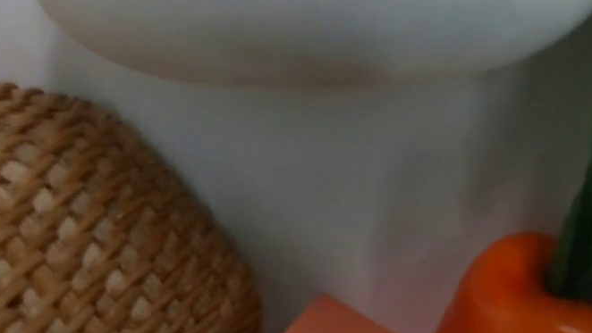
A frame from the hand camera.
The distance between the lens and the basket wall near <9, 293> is 5.8 inches.
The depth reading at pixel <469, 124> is 7.2 inches.
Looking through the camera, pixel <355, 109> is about 7.7 inches away.
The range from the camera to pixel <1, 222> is 6.1 inches.
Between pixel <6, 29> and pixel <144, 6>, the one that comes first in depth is pixel <144, 6>.
